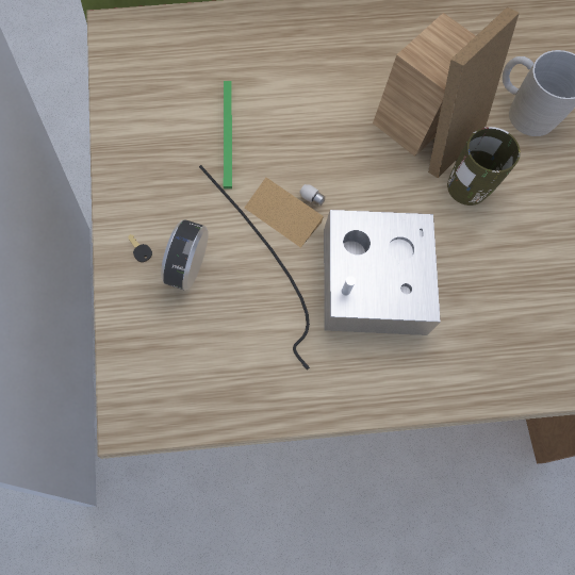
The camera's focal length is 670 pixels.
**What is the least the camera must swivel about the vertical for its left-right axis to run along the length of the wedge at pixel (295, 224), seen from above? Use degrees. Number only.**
37

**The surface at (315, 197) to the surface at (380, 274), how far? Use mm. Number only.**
149

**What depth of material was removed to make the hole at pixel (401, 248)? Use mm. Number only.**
7

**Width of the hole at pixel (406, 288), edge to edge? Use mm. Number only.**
14

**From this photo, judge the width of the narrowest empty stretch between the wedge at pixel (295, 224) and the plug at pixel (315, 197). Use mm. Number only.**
11

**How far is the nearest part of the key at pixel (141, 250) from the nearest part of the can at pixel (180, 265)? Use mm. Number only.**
32

